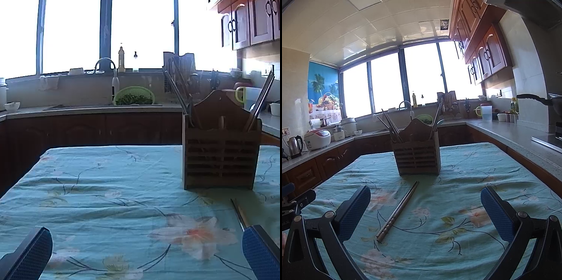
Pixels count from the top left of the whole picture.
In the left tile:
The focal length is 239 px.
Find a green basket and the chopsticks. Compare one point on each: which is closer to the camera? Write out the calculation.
Green basket: at (134, 96), depth ≈ 178.9 cm
Chopsticks: at (239, 214), depth ≈ 36.5 cm
Depths: 36.5 < 178.9
Closer to the camera: chopsticks
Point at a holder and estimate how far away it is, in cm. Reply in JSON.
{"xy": [221, 150], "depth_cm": 43.1}
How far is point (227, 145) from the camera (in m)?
0.427
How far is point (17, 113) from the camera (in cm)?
143.8
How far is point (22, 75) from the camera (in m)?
2.011
